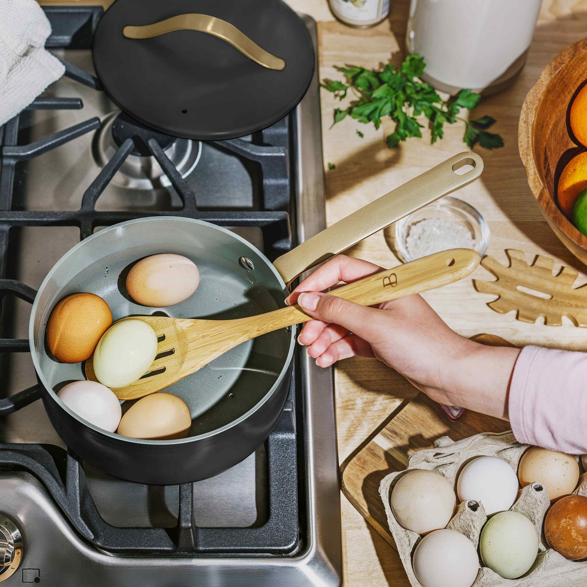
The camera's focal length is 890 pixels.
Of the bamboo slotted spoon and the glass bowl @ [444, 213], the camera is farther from the glass bowl.
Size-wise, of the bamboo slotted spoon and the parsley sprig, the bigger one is the bamboo slotted spoon.
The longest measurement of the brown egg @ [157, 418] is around 5.2cm.
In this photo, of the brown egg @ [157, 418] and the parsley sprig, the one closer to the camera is the brown egg.
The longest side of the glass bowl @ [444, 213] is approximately 8.0cm.
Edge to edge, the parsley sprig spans 8.4cm.
